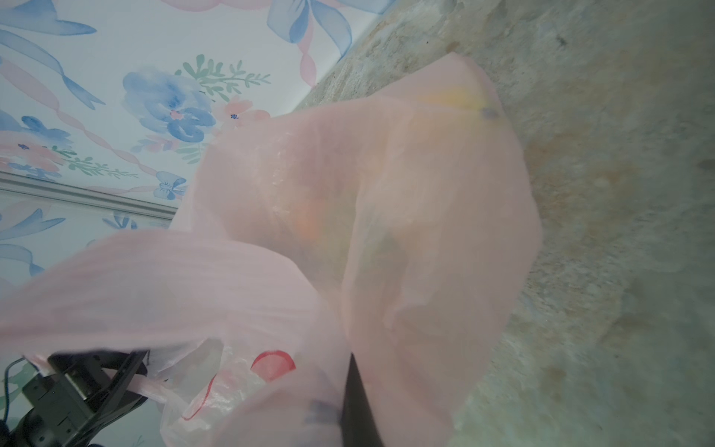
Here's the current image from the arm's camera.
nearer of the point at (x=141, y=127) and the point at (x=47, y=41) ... the point at (x=47, y=41)
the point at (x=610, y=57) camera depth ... 15 cm
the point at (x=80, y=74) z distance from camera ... 37 cm
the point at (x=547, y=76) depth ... 17 cm
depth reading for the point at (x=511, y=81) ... 18 cm
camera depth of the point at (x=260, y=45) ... 35 cm
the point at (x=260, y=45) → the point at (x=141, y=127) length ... 29 cm
